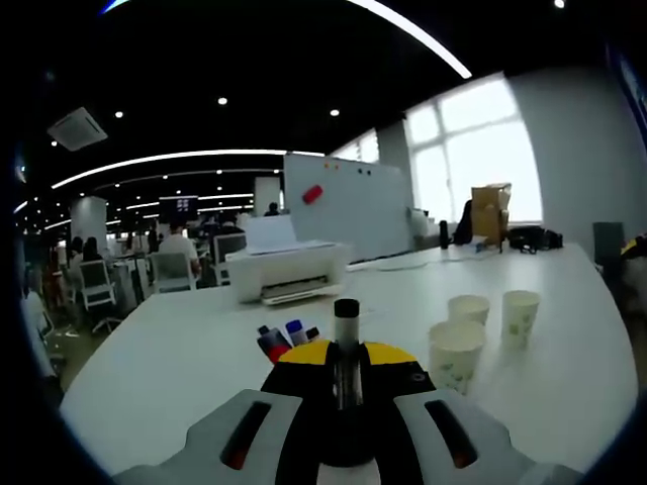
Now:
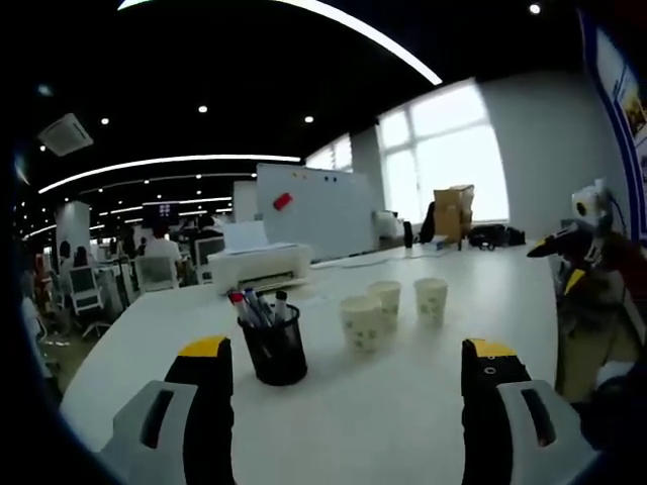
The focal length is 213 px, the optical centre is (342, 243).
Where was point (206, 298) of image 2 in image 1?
[225, 303]
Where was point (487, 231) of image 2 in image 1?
[527, 233]
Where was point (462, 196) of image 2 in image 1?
[501, 195]
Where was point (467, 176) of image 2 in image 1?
[500, 174]
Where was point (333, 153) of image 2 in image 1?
[358, 148]
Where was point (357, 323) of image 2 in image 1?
[457, 365]
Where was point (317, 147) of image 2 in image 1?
[342, 142]
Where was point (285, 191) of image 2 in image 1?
[316, 183]
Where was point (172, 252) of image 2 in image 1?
[187, 249]
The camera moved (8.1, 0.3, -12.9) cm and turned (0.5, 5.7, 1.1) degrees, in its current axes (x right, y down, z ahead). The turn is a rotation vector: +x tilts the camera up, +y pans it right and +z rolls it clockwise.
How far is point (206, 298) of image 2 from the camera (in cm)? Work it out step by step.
Same point in image 1: (225, 303)
Lens distortion: too large to triangulate
Depth by eye ~ 66.2 cm
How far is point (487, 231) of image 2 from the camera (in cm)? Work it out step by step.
Same point in image 1: (527, 233)
Lens distortion: too large to triangulate
Depth by eye ~ 125.1 cm
